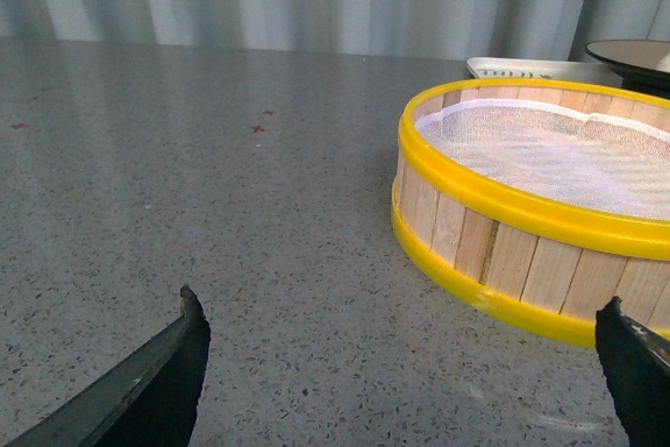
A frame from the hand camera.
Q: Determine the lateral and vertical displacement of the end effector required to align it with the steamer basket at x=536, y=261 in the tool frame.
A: Right 7 centimetres; down 4 centimetres
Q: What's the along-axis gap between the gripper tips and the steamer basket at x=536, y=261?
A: About 9 centimetres
